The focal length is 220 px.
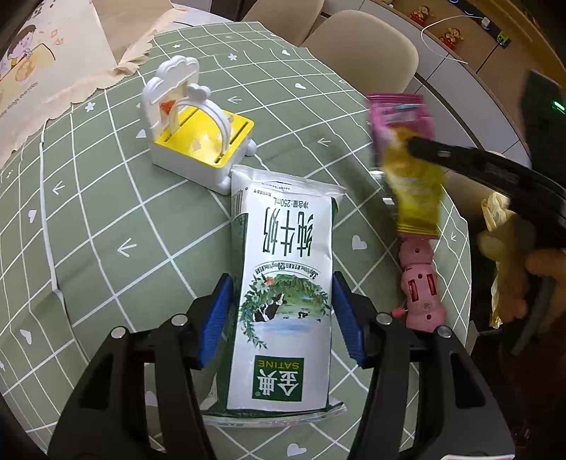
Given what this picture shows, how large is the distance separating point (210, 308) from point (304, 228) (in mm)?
69

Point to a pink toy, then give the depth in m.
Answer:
[421, 287], 0.145 m

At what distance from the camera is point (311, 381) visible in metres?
0.086

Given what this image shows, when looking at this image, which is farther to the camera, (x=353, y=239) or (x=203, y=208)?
(x=353, y=239)

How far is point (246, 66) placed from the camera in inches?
9.12

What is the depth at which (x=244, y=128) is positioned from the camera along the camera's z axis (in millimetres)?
147

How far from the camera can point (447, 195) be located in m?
0.256

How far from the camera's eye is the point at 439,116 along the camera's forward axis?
0.616m

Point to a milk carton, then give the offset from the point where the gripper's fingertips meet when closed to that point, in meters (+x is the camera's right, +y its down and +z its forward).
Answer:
[283, 283], offset (0.002, -0.004, -0.019)

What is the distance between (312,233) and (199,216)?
78 mm

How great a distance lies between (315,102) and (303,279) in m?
0.218

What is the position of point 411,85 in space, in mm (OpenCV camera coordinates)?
(532, -574, 629)

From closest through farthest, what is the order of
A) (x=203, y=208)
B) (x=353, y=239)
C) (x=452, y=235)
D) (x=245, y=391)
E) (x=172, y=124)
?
1. (x=245, y=391)
2. (x=172, y=124)
3. (x=203, y=208)
4. (x=353, y=239)
5. (x=452, y=235)

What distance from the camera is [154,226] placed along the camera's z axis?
5.19 inches

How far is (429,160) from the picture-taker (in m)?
0.138

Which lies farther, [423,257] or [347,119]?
[347,119]

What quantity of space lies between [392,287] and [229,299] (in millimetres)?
141

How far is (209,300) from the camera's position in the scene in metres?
0.091

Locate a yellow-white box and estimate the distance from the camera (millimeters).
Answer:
(198, 142), 131 millimeters

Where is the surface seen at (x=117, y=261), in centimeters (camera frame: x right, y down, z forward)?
(-11.1, 2.4, 11.5)
